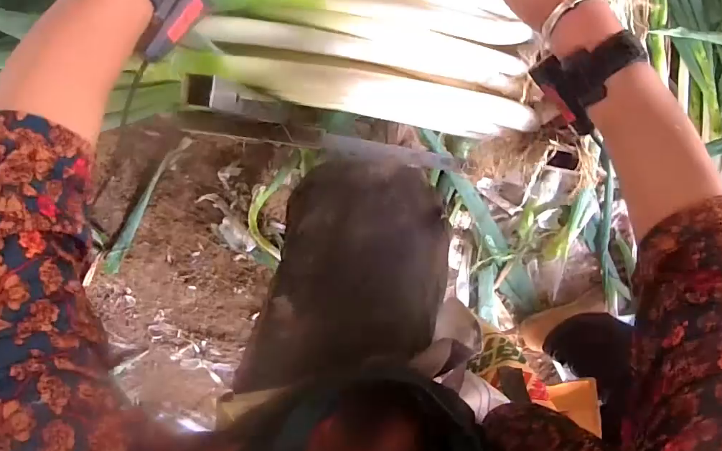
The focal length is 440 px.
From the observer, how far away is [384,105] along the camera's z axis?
395 millimetres

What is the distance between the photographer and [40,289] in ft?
0.531

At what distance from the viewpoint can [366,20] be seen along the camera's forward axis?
1.185 feet

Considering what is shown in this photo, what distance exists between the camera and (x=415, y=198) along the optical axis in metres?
0.283

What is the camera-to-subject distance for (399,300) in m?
0.292

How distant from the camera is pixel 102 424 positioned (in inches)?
6.13

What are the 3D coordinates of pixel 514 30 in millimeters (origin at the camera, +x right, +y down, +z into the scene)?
(148, -185, 376)

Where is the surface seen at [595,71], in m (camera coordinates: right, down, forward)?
(0.156, -0.099, 0.250)

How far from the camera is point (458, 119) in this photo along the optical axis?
406 millimetres

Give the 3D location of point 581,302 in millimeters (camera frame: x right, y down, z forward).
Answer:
(406, 150, 738)

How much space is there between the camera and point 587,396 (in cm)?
49.0

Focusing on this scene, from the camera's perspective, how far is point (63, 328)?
0.164 meters
